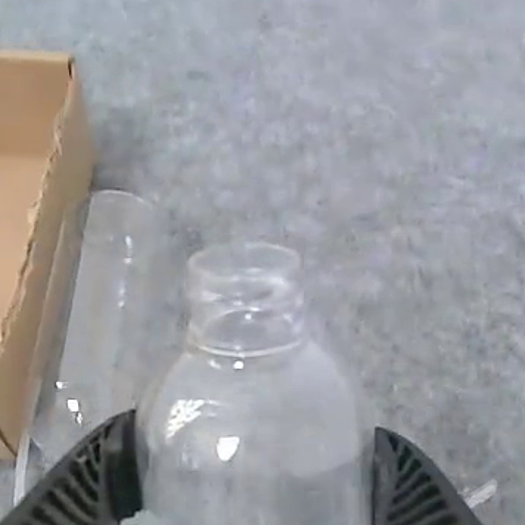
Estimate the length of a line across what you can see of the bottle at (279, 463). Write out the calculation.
Actual span ≈ 4.3 cm
Edge pixels: (146, 463), (369, 463)
Apparent span = 369 - 146 = 223 px
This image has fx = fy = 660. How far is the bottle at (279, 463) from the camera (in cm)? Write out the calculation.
Distance = focal length × actual span / apparent span = 660 × 4.3 / 223 = 12.7 cm
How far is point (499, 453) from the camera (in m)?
0.250
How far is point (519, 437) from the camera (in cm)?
25.4
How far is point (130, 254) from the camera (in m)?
0.272
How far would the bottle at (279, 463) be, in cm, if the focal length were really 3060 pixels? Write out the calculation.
Distance = focal length × actual span / apparent span = 3060 × 4.3 / 223 = 59.0 cm
